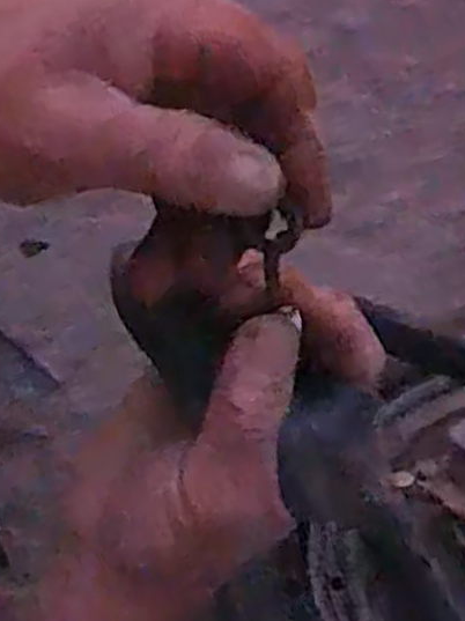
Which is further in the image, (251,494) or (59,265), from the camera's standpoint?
(59,265)

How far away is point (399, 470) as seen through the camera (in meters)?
0.491

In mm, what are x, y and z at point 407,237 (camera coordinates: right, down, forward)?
(135, -56, 701)

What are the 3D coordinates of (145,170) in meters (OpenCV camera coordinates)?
(-0.024, -0.038, 0.243)

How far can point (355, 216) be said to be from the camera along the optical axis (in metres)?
0.711

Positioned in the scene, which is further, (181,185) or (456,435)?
(456,435)

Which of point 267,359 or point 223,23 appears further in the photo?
point 267,359

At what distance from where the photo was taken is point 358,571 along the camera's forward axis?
0.481 meters

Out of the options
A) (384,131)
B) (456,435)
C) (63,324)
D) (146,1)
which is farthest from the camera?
(384,131)

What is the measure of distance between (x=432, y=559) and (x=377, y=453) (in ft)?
0.209

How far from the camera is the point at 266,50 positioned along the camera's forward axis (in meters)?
0.248

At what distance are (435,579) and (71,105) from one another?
33.2 centimetres

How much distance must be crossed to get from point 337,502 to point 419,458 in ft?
0.169

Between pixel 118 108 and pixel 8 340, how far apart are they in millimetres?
451

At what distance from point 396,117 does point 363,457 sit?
354 mm

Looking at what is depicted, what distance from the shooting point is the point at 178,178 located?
9.66 inches

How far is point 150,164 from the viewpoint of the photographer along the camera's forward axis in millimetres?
241

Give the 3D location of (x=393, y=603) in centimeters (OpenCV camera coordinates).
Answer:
(8.3, 15.1, 46.6)

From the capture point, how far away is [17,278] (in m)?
0.671

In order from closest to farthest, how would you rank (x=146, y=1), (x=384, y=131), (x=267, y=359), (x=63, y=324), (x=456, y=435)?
(x=146, y=1), (x=267, y=359), (x=456, y=435), (x=63, y=324), (x=384, y=131)

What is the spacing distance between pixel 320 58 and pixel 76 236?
0.857 feet

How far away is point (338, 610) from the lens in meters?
0.476

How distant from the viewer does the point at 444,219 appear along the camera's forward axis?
2.325 ft
